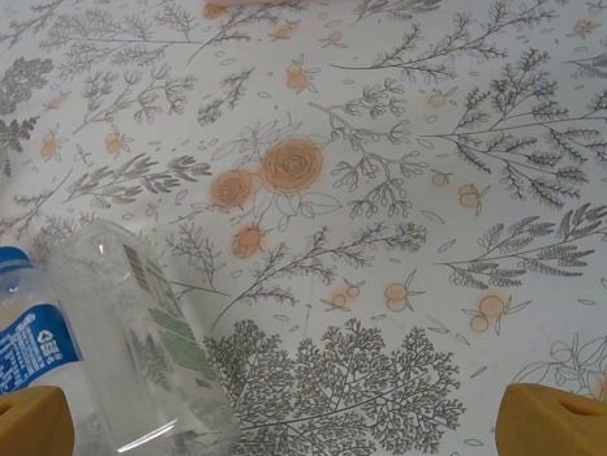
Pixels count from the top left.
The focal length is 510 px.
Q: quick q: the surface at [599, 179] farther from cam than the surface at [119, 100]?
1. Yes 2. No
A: 2
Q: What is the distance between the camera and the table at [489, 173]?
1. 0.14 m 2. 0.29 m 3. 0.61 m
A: 2
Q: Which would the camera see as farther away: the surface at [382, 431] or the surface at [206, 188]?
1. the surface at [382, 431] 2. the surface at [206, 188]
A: 2
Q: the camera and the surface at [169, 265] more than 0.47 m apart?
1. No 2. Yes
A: 1
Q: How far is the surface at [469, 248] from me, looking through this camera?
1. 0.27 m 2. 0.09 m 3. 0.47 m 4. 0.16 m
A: 1
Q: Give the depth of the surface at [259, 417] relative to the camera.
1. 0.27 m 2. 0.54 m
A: 1
